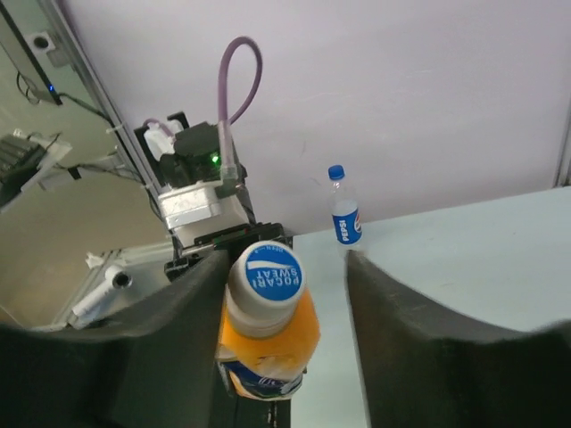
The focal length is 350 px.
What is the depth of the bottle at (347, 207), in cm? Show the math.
Actual size ≈ 5.3 cm
Edges: (331, 210), (357, 206)
Size in the image = √((357 − 331)² + (210 − 206)²) = 26 px
Depth = focal length × actual size ÷ size in the image = 350 × 5.3 ÷ 26 = 71.3 cm
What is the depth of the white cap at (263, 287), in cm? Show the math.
Actual size ≈ 4.7 cm
Edges: (242, 333), (283, 244)
Size in the image = √((283 − 242)² + (333 − 244)²) = 98 px
Depth = focal length × actual size ÷ size in the image = 350 × 4.7 ÷ 98 = 16.8 cm
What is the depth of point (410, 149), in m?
0.851
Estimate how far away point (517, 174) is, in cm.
88.3
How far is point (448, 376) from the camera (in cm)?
5.5
